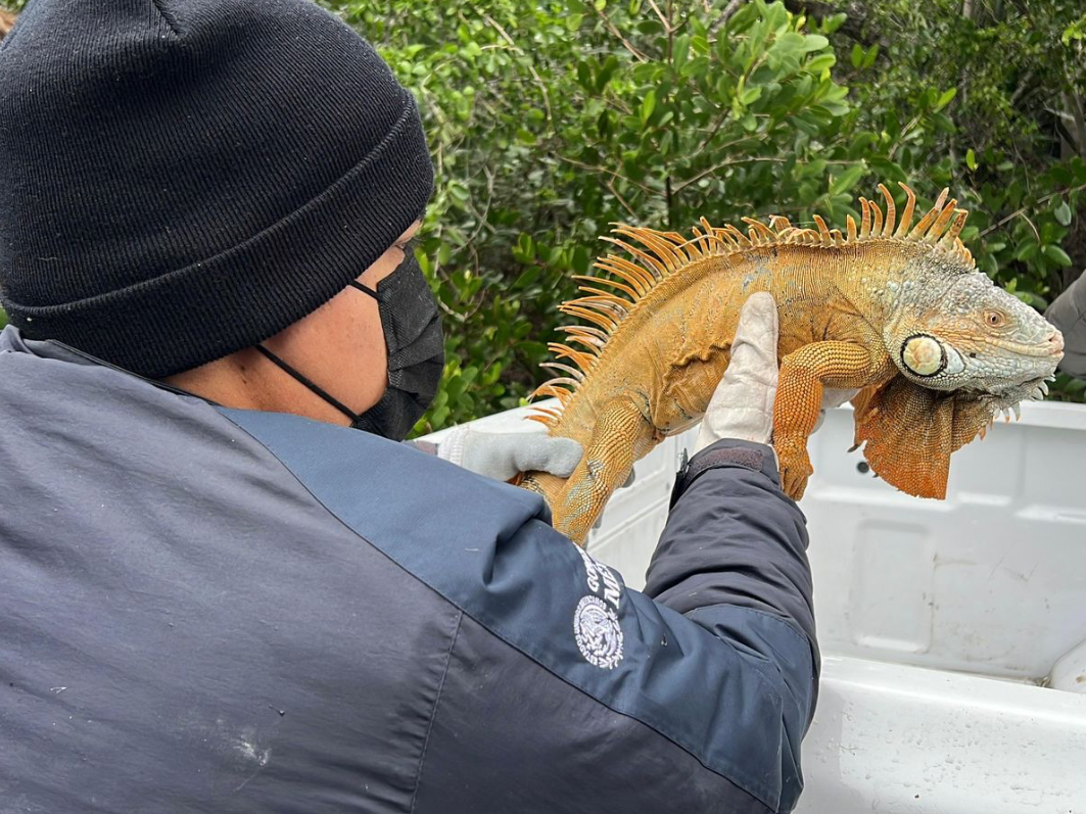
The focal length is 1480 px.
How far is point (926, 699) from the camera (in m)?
1.015
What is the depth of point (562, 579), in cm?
83.4
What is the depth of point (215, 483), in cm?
80.0
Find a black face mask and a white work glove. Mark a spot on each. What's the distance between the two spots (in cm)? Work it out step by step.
Black face mask: at (404, 353), depth ≈ 99.8 cm
White work glove: at (747, 379), depth ≈ 128.6 cm
Gap in the image plane ≈ 25.7 cm
Depth gap = 128.6 − 99.8 = 28.8 cm
Distance = √(gap in the image plane² + depth gap²) = √(25.7² + 28.8²) = 38.6 cm
